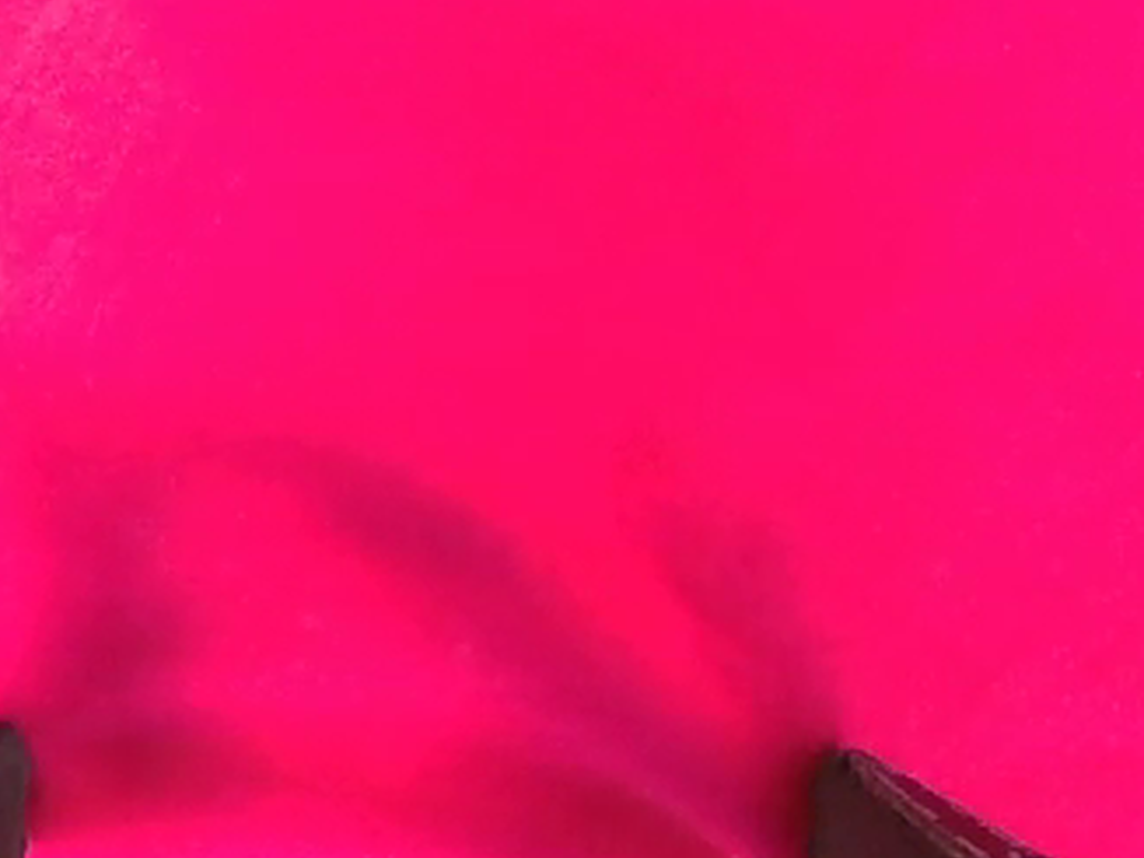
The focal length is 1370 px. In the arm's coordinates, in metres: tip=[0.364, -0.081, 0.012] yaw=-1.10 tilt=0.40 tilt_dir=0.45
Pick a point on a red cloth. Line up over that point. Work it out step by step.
Red cloth: pixel (460, 313)
Where the gripper would land: (413, 774)
Offset right in the picture ≈ 0.004 m
Offset up in the picture ≈ 0.051 m
Picture right, in the arm's axes = (cos(yaw), sin(yaw)) = (cos(-1.10), sin(-1.10)) = (0.454, -0.891)
Picture up, in the arm's axes = (-sin(yaw), cos(yaw)) = (0.891, 0.454)
Move = offset right * picture right + offset up * picture up = 0.004 * (0.454, -0.891) + 0.051 * (0.891, 0.454) = (0.047, 0.020) m
Target = tip + move = (0.364, -0.081) + (0.047, 0.020) = (0.411, -0.061) m
Distance to move = sqrt(0.047^2 + 0.020^2) = 0.051 m
Already lined up (within 0.02 m)? 0.051 >= 0.02, so no
